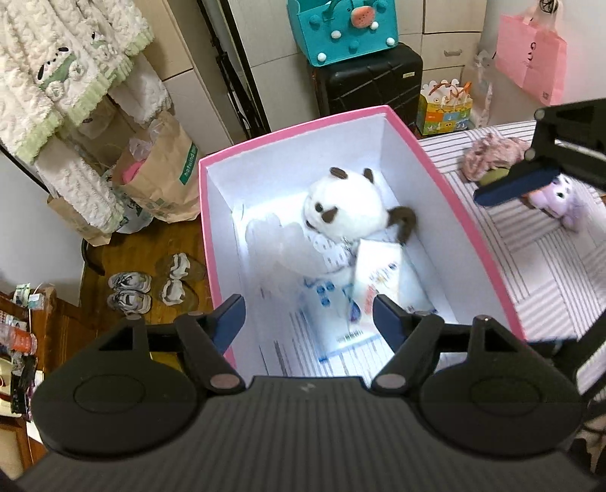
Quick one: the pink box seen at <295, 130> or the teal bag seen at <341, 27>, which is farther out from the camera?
teal bag
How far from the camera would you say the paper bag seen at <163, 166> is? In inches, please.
31.7
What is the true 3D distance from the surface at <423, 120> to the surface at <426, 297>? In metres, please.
1.098
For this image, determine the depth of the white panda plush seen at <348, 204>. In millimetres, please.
263
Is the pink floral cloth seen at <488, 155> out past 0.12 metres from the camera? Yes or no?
yes
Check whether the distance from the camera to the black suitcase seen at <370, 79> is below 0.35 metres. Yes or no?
no
